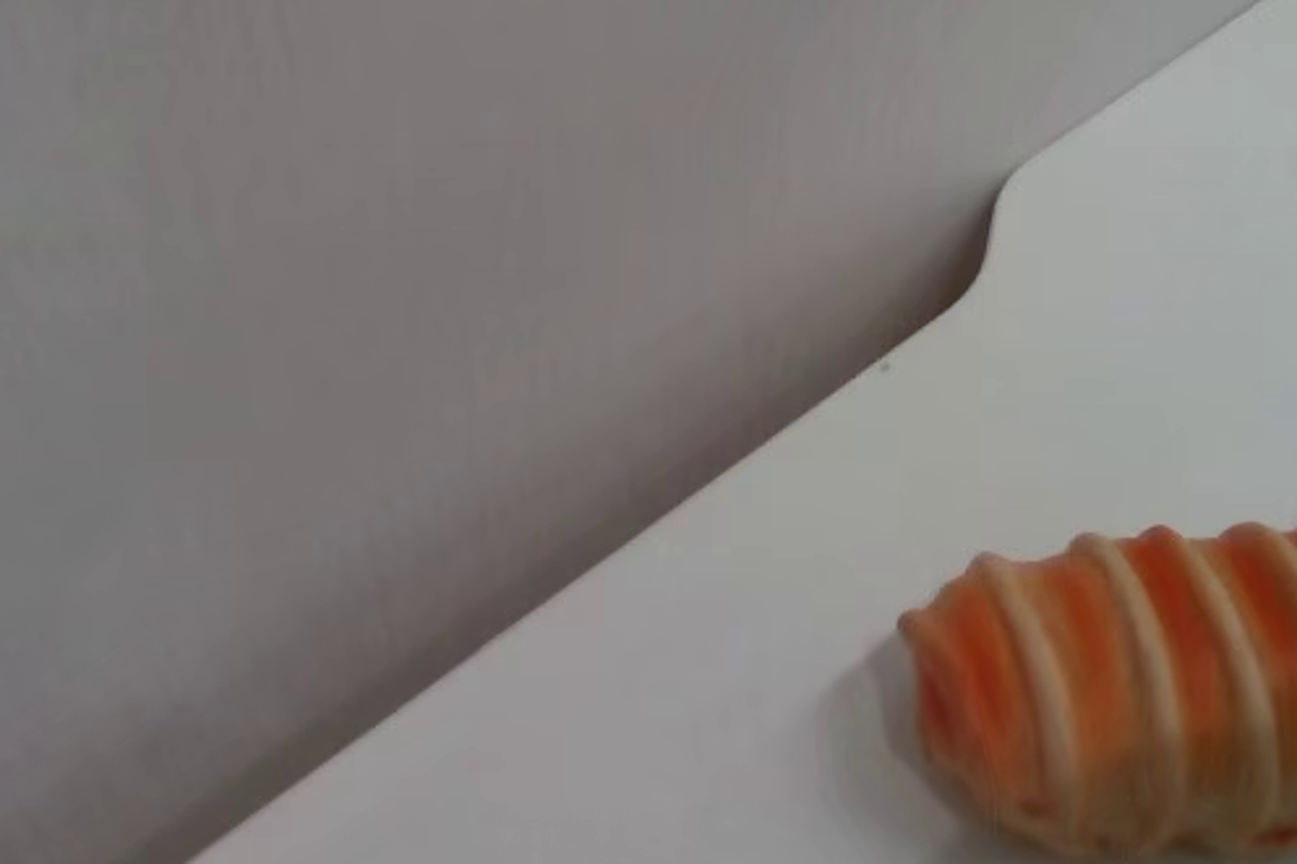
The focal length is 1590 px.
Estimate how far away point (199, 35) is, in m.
0.232
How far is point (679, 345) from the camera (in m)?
0.369
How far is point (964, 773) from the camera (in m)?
0.298
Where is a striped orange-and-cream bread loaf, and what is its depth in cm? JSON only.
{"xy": [1233, 685], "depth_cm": 29.1}
